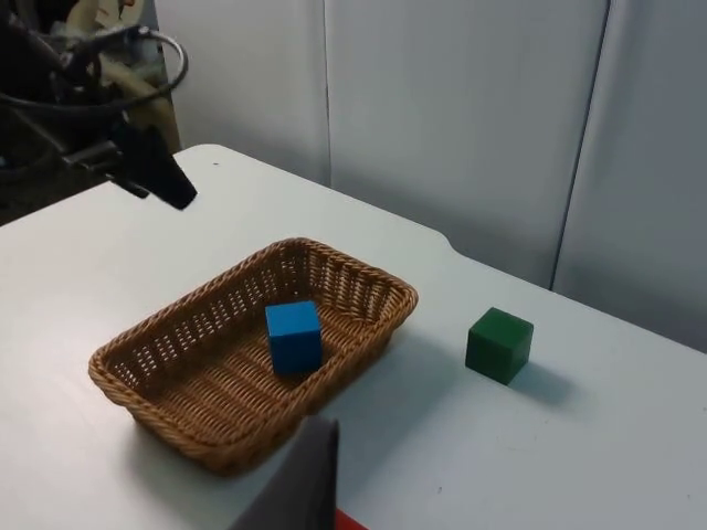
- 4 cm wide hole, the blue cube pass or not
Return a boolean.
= false
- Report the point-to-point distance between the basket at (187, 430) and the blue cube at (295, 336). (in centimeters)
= 15.2
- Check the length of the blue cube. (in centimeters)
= 7.3
